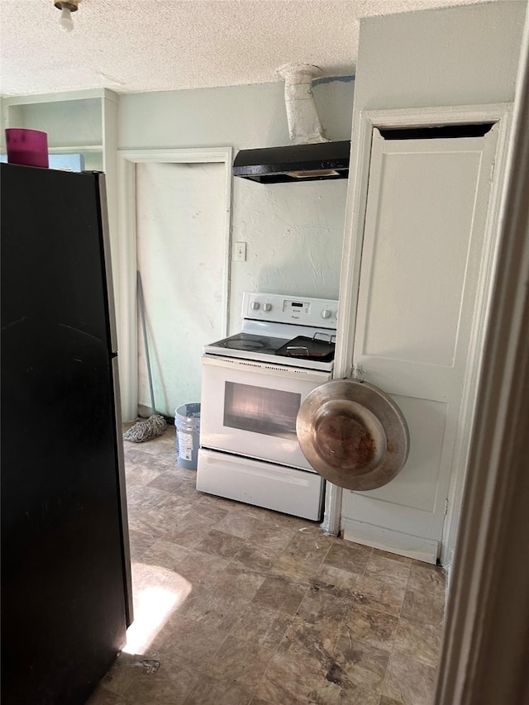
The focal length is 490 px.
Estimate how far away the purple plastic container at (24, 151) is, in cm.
125.1
